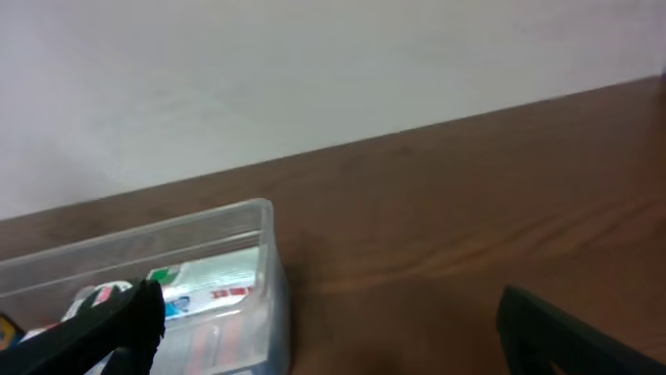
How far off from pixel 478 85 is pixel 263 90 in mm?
359

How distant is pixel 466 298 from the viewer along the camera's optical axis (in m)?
0.28

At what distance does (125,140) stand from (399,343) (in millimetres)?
578

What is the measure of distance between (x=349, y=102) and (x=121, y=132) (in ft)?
1.33

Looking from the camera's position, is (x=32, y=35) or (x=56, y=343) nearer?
(x=56, y=343)

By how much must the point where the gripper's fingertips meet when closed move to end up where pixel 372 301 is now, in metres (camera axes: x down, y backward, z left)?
(0.069, -0.210, -0.038)

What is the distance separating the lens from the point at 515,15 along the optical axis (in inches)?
20.17

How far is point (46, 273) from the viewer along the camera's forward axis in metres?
0.32

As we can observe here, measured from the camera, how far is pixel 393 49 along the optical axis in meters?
0.53

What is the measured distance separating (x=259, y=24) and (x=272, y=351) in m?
0.46

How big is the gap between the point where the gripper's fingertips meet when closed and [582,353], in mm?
58

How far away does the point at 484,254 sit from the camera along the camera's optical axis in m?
0.32

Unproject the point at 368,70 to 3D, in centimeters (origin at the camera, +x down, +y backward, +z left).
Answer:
(-18.8, -54.8, -6.3)

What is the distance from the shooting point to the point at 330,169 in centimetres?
54.1

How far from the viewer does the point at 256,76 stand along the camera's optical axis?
549 mm

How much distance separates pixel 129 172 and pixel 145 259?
38.7cm

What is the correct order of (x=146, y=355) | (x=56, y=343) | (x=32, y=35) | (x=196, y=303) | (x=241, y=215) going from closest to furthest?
(x=56, y=343) < (x=146, y=355) < (x=196, y=303) < (x=241, y=215) < (x=32, y=35)

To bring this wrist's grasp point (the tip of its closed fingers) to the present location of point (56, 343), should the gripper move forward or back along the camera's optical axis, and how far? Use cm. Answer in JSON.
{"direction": "back", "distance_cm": 3.4}

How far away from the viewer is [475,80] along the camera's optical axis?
1.838 feet

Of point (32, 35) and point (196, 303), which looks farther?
point (32, 35)

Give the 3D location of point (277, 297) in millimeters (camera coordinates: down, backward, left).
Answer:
(89, -271, 42)

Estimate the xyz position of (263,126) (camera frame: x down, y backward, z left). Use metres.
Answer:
(-0.104, -0.593, 0.116)

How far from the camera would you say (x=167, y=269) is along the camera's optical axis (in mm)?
312

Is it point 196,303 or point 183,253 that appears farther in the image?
point 183,253

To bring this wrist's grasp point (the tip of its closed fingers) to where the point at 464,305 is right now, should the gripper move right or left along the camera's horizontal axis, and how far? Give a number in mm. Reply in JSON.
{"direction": "right", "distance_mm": 112}

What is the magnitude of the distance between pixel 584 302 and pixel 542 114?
0.38m

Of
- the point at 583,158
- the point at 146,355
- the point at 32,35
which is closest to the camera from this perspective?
the point at 146,355
